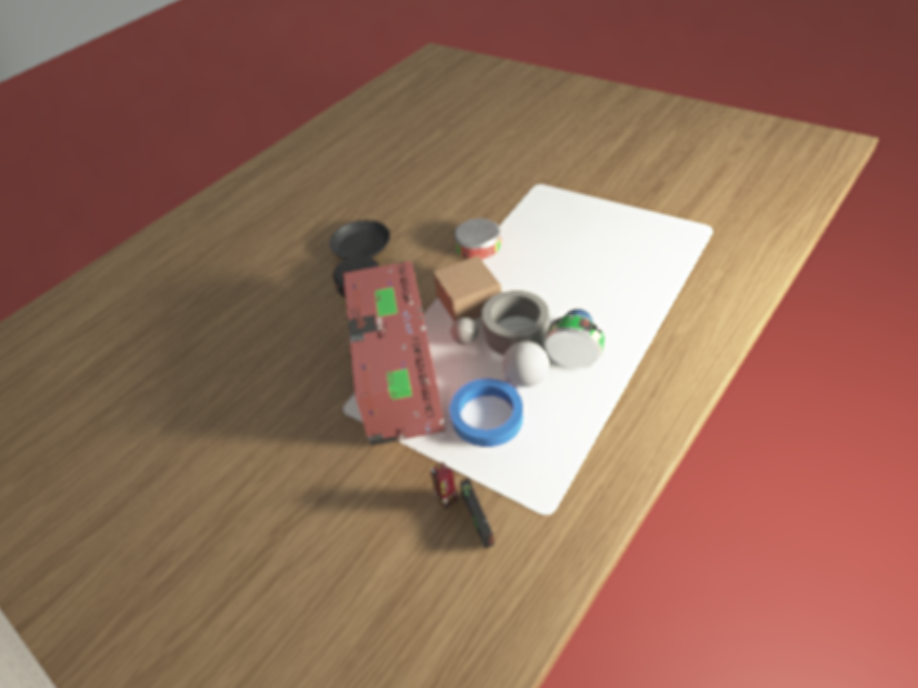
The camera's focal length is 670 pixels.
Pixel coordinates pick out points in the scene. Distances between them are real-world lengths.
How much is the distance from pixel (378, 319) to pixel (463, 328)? ~14.5cm
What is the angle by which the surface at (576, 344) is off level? ~89°
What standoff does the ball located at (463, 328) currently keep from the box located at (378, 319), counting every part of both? ~3.9cm
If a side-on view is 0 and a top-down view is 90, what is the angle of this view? ~47°
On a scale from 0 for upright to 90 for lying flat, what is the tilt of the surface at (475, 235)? ~89°
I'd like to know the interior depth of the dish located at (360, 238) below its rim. ~1.5cm
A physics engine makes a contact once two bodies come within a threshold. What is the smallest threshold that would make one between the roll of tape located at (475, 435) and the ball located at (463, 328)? ~8.1cm
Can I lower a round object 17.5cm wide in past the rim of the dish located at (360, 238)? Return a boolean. false
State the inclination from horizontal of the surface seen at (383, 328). ~0°
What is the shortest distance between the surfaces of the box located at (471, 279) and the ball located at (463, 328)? ~1.4cm
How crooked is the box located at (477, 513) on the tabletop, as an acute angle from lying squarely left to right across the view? ~70°
